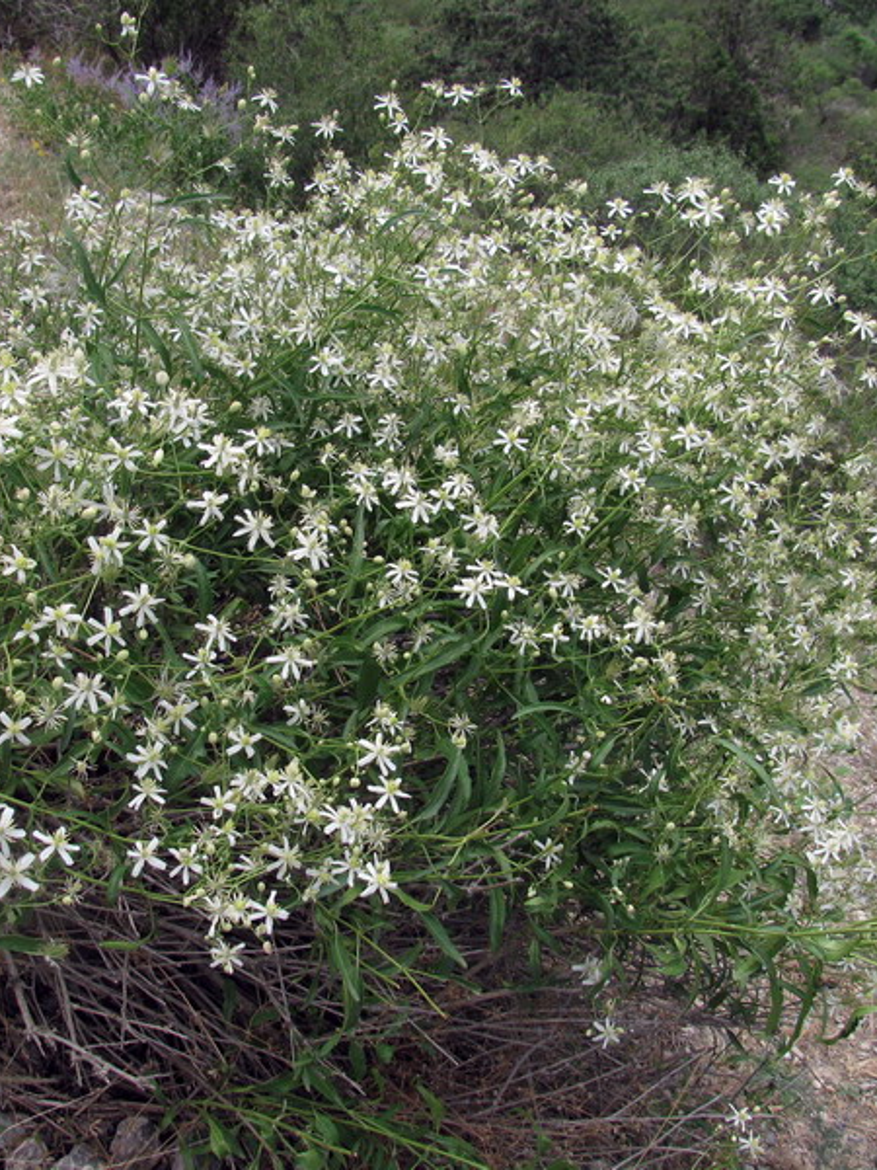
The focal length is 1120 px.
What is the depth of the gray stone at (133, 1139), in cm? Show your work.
Edges: (130, 1115), (130, 1169)
Physical size ≈ 11.8 cm
Size in the image = 1169 - 1115 = 54 px
Distance = focal length × physical size / size in the image = 1120 × 11.8 / 54 = 244.7 cm
